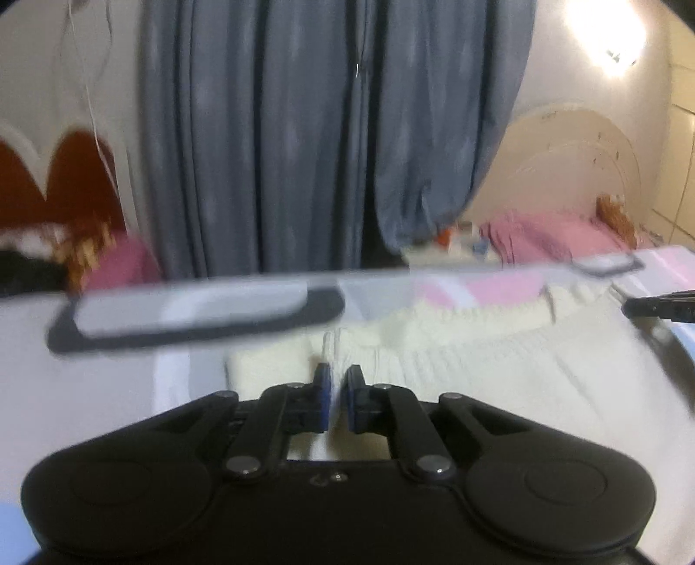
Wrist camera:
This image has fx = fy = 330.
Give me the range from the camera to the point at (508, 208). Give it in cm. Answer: 127
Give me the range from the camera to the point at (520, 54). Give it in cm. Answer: 80
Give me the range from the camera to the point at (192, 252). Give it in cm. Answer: 103
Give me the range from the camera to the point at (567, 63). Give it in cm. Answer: 92
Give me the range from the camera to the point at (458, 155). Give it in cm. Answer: 101
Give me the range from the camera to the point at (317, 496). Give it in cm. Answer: 5
